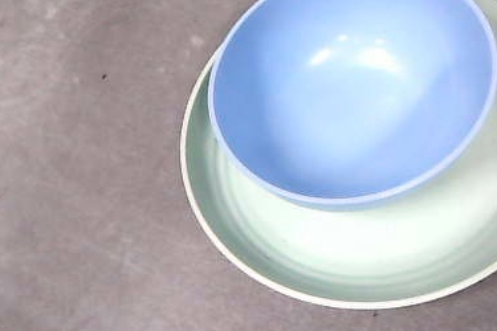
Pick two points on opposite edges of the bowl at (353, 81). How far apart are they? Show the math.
Physical size ≈ 13.7 cm
Edges: (223, 147), (484, 17)
Apparent size = √((484 - 223)² + (147 - 17)²) = 292 px
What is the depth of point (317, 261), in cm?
32.3
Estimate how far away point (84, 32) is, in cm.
43.3
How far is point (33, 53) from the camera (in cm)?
44.1
